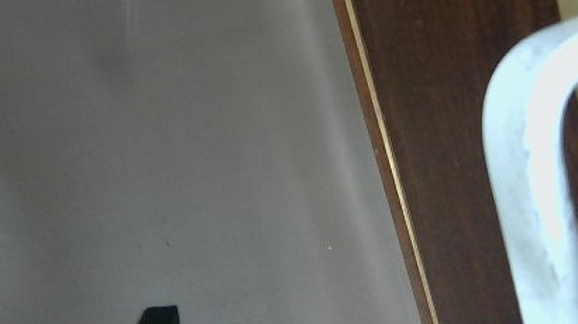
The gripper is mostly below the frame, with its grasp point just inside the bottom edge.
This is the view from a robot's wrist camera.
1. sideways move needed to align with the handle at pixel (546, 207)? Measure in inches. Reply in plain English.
Relative to the jaws, the side-to-side position of the handle at pixel (546, 207) is 1.2 in right.
